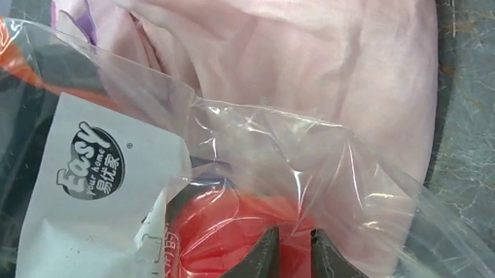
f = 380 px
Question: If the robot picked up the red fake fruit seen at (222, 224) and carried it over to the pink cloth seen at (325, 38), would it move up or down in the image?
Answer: up

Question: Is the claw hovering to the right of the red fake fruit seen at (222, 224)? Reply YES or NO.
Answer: YES

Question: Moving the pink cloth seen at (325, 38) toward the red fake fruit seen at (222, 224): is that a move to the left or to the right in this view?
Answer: left

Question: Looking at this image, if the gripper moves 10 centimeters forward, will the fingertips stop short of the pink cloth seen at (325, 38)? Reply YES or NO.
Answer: NO

